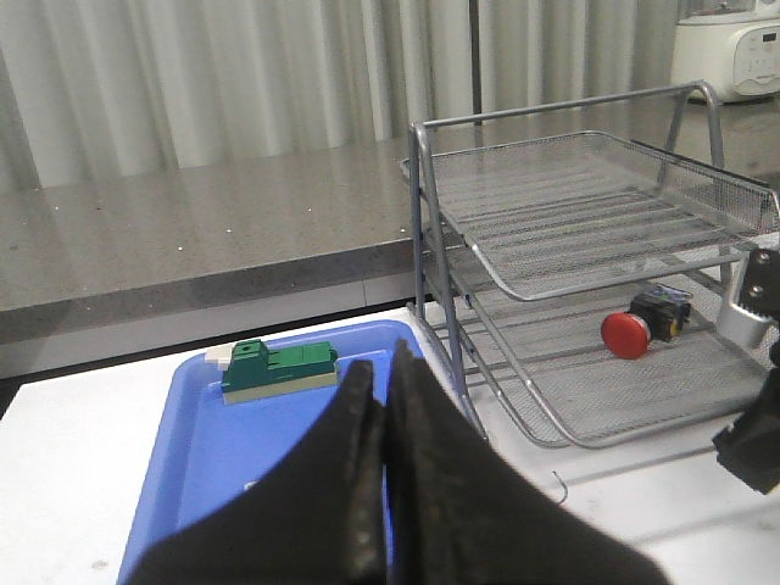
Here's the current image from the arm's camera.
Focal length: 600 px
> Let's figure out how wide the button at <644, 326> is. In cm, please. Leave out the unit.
4.9
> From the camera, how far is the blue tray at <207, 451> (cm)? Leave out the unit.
55.7
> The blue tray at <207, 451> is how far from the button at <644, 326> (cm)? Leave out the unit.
42.4
